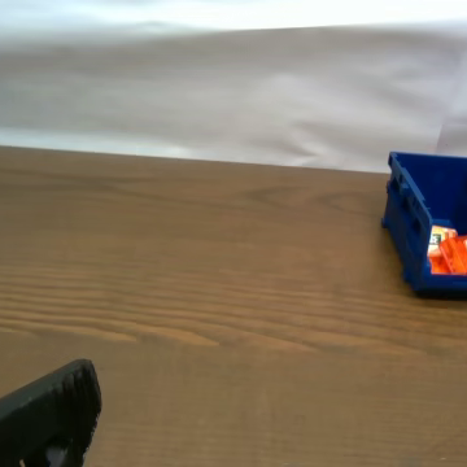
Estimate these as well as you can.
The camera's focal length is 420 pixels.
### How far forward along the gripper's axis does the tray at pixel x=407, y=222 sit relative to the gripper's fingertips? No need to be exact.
30 cm

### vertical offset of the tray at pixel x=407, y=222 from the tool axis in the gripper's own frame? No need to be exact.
10 cm down

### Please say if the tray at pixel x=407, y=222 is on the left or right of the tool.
right

